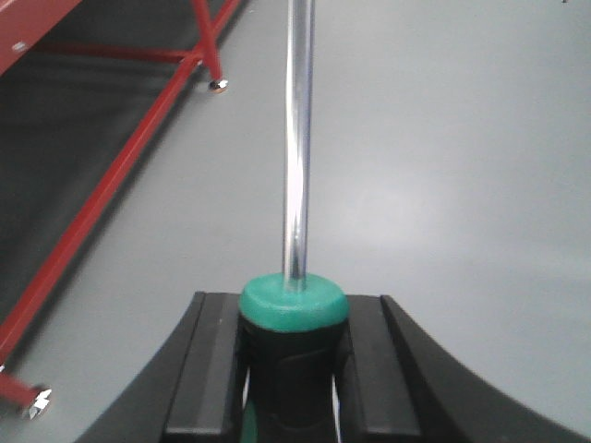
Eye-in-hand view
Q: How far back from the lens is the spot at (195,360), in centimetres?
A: 9.8 cm
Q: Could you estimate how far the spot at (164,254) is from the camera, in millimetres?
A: 1392 mm
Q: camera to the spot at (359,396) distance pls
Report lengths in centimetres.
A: 9.0 cm
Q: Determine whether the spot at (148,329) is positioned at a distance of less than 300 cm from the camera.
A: yes
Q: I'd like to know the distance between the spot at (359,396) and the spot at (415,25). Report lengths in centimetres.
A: 238.3 cm
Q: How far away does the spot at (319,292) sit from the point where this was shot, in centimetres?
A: 11.3 cm
